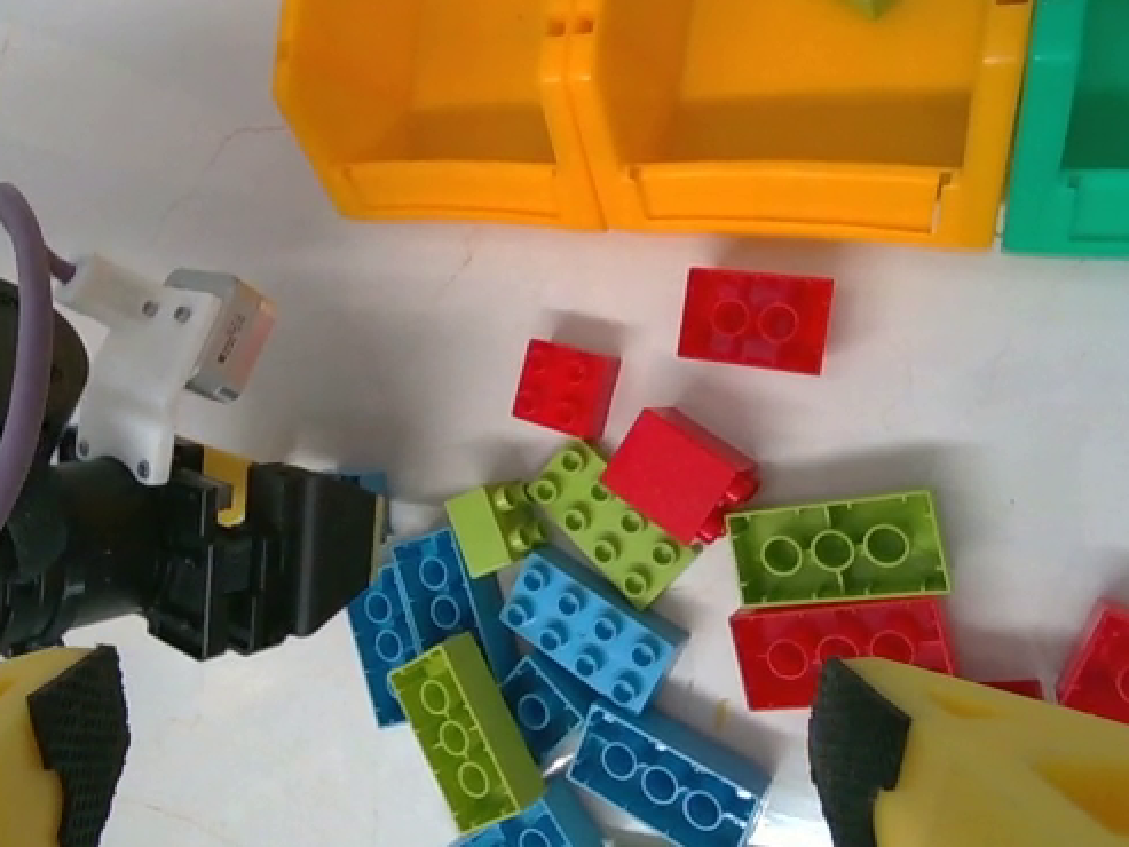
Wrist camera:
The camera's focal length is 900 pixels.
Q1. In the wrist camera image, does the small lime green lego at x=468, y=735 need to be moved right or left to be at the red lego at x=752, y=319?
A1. right

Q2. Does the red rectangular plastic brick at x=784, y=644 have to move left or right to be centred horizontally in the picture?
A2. left

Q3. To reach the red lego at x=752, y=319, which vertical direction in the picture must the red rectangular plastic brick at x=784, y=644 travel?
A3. up

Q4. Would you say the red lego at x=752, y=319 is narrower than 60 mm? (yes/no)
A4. yes

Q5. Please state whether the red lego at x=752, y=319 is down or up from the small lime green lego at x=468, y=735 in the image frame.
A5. up

